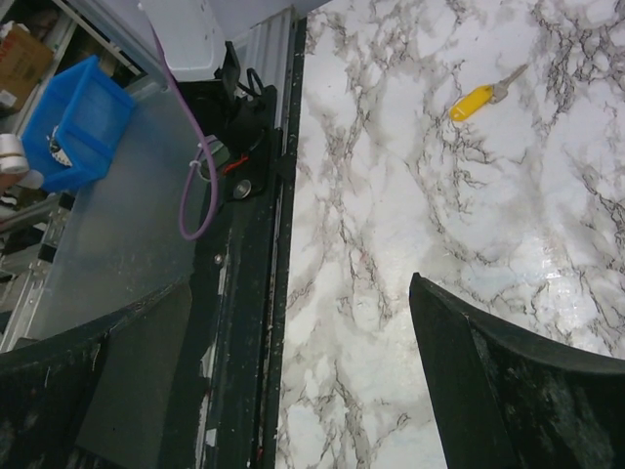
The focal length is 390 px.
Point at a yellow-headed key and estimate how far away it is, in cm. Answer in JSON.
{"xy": [480, 95], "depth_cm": 40.1}
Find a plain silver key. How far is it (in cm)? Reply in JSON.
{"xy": [500, 88], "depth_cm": 39.6}
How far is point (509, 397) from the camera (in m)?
0.075
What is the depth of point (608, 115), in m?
0.331
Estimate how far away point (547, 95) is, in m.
0.368
